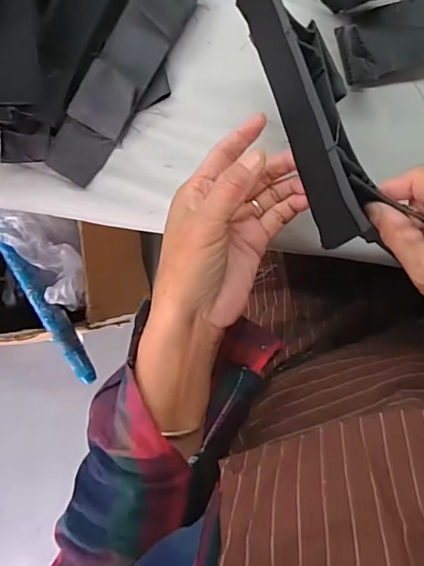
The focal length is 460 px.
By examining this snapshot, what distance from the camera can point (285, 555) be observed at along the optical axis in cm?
20.4

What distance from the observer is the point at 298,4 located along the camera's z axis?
32.9 cm

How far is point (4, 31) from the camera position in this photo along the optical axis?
0.35 meters

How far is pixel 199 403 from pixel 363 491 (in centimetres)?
12.7

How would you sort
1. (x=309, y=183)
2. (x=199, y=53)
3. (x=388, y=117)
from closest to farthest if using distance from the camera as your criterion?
(x=309, y=183)
(x=388, y=117)
(x=199, y=53)

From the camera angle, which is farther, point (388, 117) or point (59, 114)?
point (59, 114)

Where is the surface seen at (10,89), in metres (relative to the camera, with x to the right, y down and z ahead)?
(-0.150, -0.153, 0.361)

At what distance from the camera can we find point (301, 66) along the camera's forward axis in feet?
0.85

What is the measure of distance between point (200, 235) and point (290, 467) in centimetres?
13.0

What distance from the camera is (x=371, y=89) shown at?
1.110 ft

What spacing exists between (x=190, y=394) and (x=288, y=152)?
0.17 m

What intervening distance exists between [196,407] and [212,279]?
3.55 inches

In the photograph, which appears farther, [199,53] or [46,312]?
[46,312]

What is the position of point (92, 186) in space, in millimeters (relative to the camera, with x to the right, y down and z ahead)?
(-101, -92, 419)

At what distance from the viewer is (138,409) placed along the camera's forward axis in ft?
1.00

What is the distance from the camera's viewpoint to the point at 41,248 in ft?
3.15

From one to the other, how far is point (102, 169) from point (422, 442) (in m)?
0.33

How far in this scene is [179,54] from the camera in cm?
38.4

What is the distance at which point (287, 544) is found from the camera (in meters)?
0.21

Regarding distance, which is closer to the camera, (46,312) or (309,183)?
(309,183)

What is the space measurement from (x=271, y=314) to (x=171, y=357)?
0.16m

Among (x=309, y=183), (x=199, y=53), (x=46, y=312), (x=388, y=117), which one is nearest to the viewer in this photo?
(x=309, y=183)

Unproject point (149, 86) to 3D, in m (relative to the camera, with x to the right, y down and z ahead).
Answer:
(-0.050, -0.170, 0.378)
